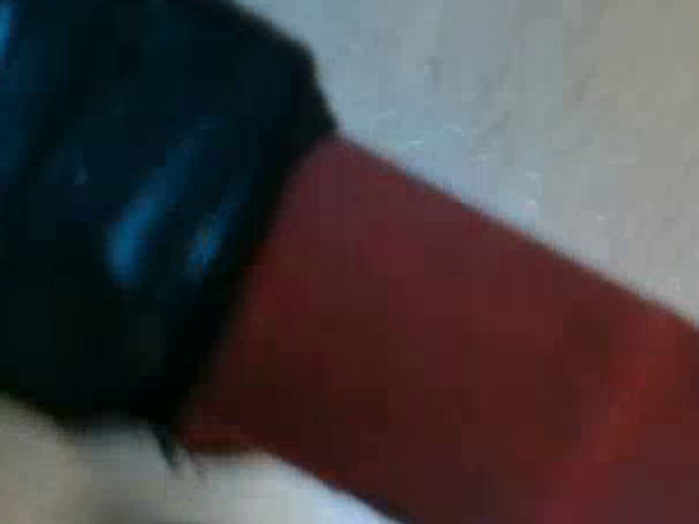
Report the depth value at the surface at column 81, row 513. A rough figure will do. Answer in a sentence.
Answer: Along the camera's viewing axis, the surface at column 81, row 513 is 270 mm out.
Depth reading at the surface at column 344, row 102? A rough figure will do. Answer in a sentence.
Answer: The range from the camera to the surface at column 344, row 102 is 284 mm.
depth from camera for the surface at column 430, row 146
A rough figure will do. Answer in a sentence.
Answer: From the lens, the surface at column 430, row 146 is about 286 mm away.
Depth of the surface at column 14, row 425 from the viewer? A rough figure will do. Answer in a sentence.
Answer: The scene depth at the surface at column 14, row 425 is 270 mm.
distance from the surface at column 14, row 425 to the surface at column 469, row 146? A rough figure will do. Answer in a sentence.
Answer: The straight-line distance between the surface at column 14, row 425 and the surface at column 469, row 146 is 103 mm.
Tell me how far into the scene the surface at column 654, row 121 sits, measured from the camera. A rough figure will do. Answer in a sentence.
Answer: From where the picture was taken, the surface at column 654, row 121 is about 292 mm away.
